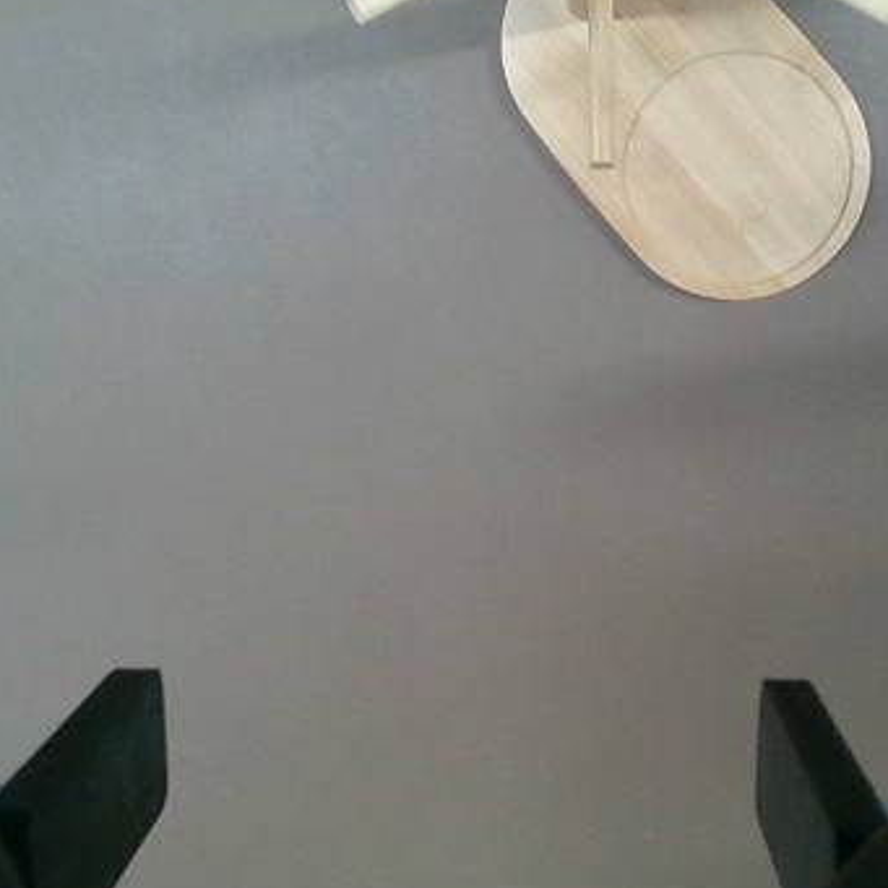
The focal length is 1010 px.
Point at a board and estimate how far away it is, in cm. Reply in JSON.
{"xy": [735, 186], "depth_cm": 53.0}
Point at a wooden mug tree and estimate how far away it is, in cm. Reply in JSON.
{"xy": [693, 115], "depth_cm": 52.4}
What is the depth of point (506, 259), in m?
0.55
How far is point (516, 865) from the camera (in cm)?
61.1
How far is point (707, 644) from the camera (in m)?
0.58
